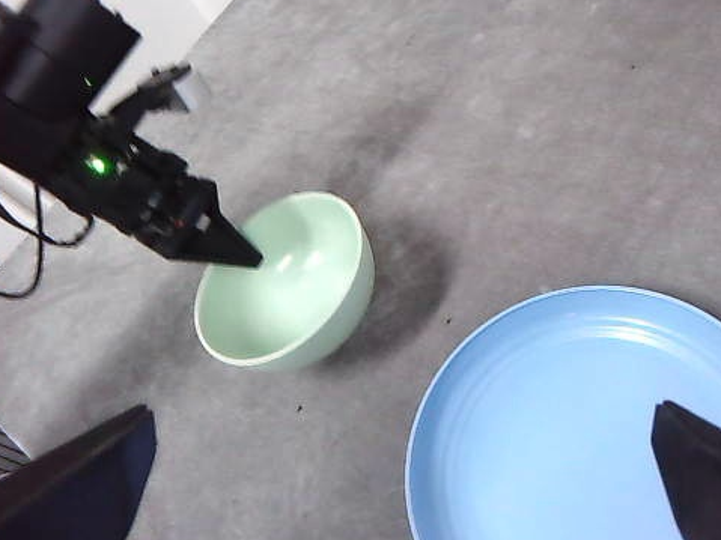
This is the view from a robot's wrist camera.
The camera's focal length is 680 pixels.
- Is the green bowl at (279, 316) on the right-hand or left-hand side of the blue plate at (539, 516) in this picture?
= left
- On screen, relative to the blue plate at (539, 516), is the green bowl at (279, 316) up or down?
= up
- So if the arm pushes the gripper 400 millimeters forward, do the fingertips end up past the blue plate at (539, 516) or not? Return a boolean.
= True
